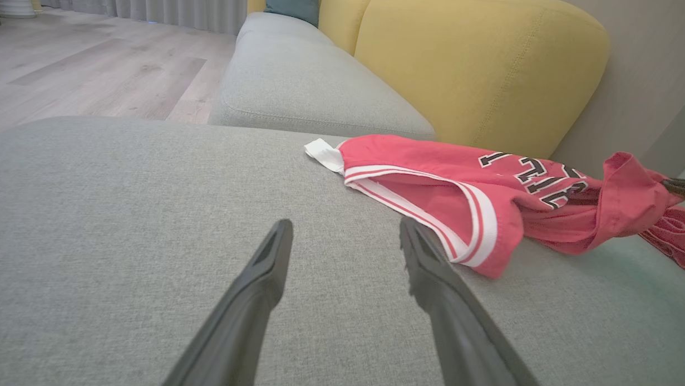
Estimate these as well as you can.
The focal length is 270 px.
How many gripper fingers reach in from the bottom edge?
Two.

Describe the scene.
A crumpled red garment with white striped trim and lettering lies on a grey upholstered surface. Behind it is a sofa with yellow backrests, and a wood-look floor and grey curtains are visible at the upper left. Two dark gripper fingers reach in from the bottom.

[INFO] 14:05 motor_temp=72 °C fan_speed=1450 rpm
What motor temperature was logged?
72 °C.

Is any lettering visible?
Yes, there is.

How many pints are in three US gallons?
There are 24 US pints in three US gallons.

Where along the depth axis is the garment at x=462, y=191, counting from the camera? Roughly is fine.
about 26 cm

